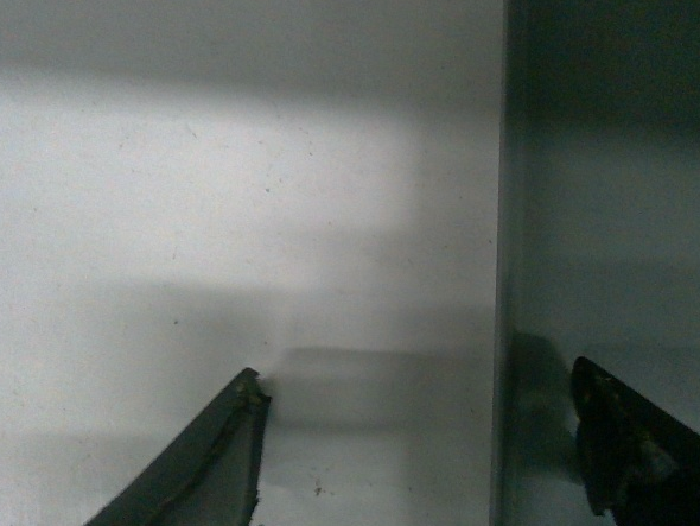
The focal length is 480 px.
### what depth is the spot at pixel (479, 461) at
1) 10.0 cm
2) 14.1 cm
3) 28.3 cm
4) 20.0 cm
1)

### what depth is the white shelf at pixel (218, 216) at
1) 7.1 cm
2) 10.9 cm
2)

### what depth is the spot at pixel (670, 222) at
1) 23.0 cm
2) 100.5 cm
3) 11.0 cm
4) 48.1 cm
3)

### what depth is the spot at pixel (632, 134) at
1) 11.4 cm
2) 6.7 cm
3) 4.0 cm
1)

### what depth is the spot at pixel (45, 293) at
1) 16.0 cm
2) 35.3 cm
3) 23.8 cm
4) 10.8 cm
4)

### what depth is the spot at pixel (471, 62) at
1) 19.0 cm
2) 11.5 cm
2)

